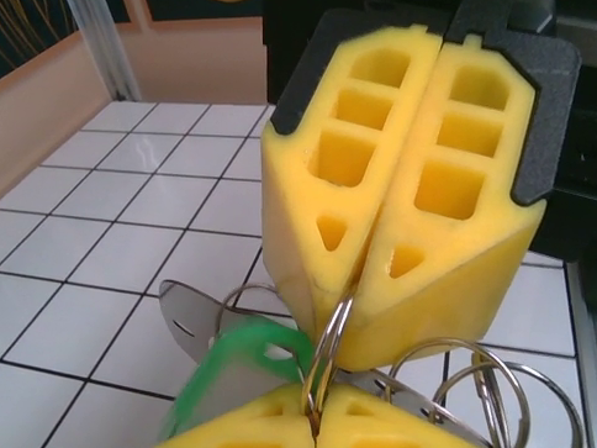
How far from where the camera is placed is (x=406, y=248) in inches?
3.01

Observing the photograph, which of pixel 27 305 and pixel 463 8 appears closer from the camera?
pixel 463 8

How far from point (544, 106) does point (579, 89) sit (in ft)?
0.140

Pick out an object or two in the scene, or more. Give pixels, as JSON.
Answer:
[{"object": "keyring", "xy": [325, 346]}]

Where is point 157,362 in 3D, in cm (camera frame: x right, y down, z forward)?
(-12.5, 12.2, 43.3)

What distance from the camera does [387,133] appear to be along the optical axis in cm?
8.6

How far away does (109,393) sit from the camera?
415 millimetres

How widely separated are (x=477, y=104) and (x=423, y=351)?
4.9 centimetres

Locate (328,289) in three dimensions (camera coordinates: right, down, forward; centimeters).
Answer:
(0.5, 1.0, 7.4)

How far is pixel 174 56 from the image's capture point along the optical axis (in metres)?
0.859

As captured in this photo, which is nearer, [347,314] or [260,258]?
[347,314]

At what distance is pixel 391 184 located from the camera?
82 millimetres

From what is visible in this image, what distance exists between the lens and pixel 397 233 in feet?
0.253

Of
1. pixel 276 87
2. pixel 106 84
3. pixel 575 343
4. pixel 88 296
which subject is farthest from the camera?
pixel 106 84

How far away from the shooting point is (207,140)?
0.715 m

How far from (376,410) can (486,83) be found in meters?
0.064

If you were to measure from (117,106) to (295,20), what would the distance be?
31.23 inches

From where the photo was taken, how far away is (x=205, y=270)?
511 mm
